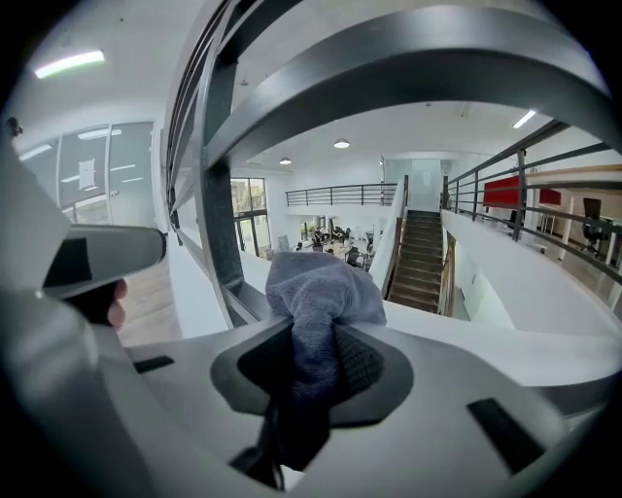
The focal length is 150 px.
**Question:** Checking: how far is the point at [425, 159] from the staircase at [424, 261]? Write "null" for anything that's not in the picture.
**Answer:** About 17.4 ft.

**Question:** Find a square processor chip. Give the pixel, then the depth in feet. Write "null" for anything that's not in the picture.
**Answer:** null

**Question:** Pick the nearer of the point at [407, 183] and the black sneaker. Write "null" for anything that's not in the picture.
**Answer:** null

